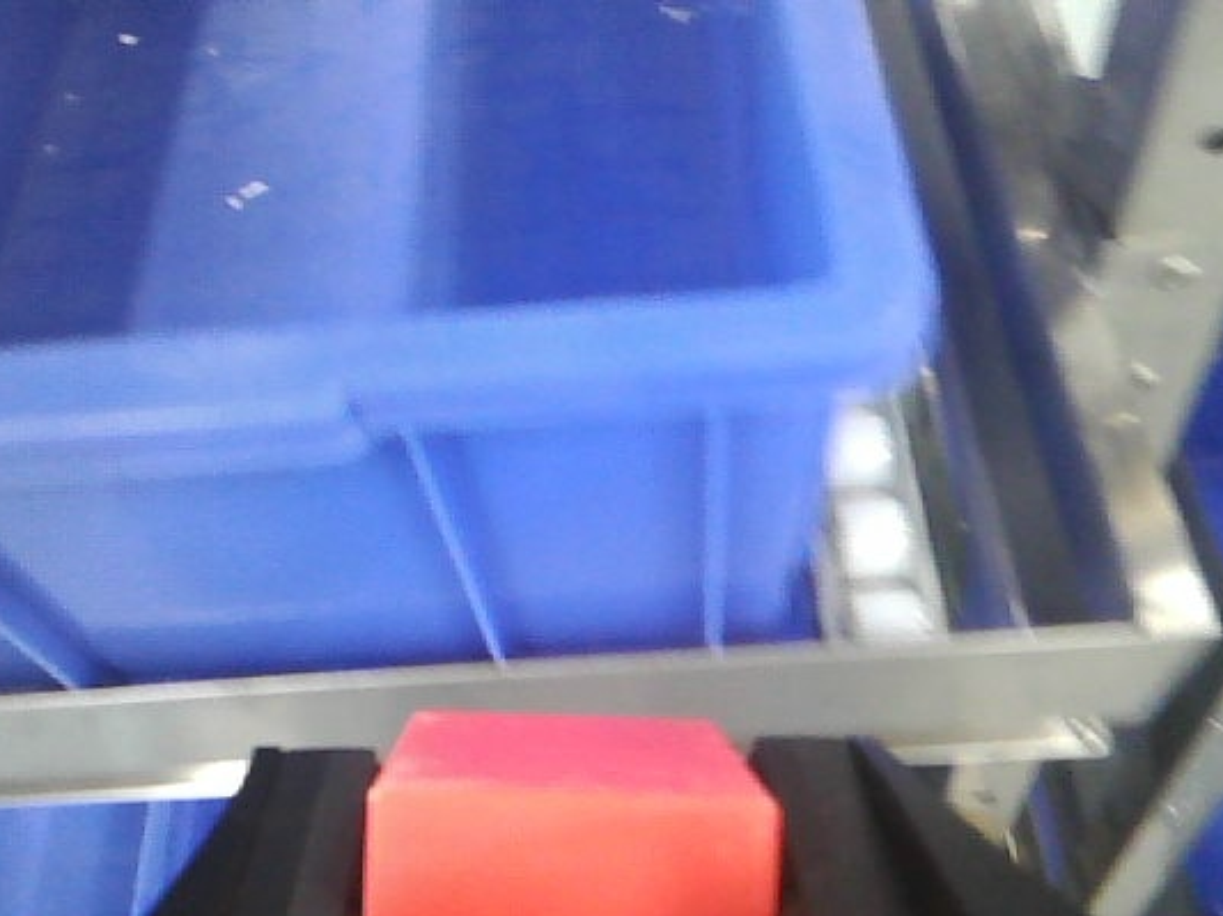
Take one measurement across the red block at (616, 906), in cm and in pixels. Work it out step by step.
Physical span ≈ 3.5 cm
Edge pixels: (363, 906), (779, 906)
Span in pixels = 779 - 363 = 416 px
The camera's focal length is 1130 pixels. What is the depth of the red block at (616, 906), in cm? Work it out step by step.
Depth = focal length * physical span / span in pixels = 1130 * 3.5 / 416 = 9.5 cm
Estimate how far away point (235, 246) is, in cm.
49.2
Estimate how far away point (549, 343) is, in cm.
22.7
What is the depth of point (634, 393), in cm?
22.9
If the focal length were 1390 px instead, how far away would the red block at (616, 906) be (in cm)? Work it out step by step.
Depth = focal length * physical span / span in pixels = 1390 * 3.5 / 416 = 11.7 cm
